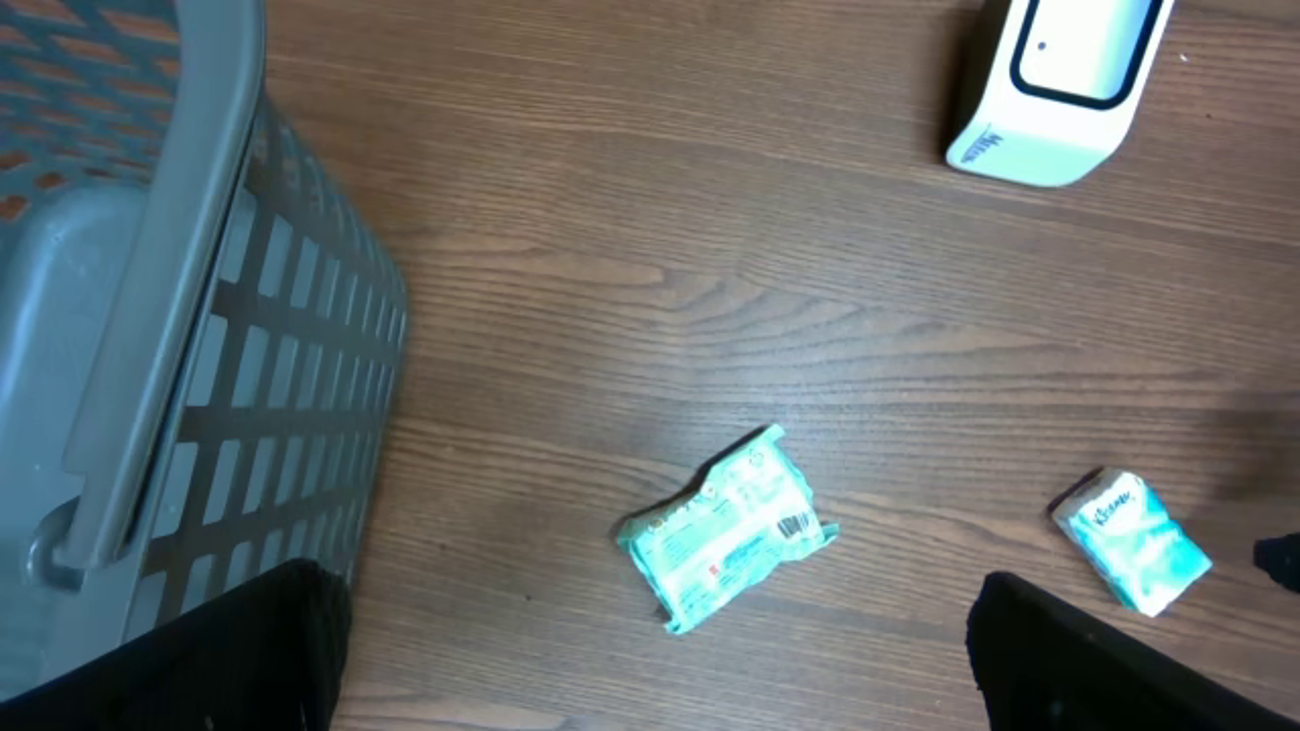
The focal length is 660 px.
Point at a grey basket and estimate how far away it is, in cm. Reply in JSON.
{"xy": [206, 287], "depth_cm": 14.9}
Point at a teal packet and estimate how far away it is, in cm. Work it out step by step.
Position in the image: (705, 545)
Endpoints: (646, 580), (803, 482)
Size in the image = √((803 − 646)² + (580 − 482)²) = 185 px
Real size ≈ 10.9 cm
Distance from the camera = focal length × real size / size in the image = 660 × 10.9 / 185 = 38.9 cm
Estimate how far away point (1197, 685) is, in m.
0.063
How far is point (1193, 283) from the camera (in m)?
0.441
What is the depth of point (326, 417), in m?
0.273
